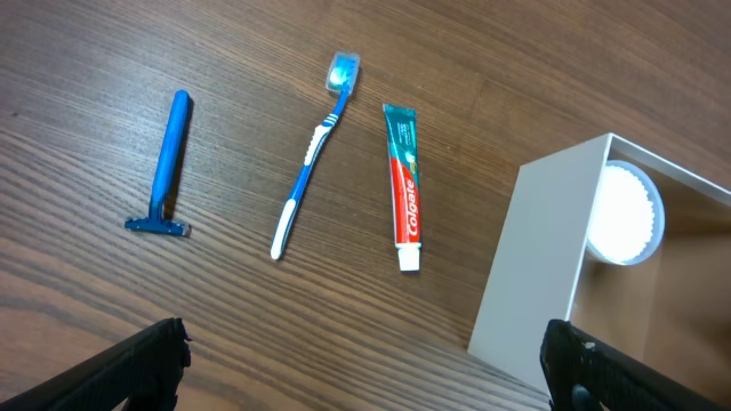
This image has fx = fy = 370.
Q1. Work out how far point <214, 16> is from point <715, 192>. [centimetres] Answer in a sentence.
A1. I'd say 42.7 cm.

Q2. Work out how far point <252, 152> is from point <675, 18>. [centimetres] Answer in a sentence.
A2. I'd say 50.1 cm.

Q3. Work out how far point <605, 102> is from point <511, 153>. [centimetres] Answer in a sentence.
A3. I'd say 13.4 cm.

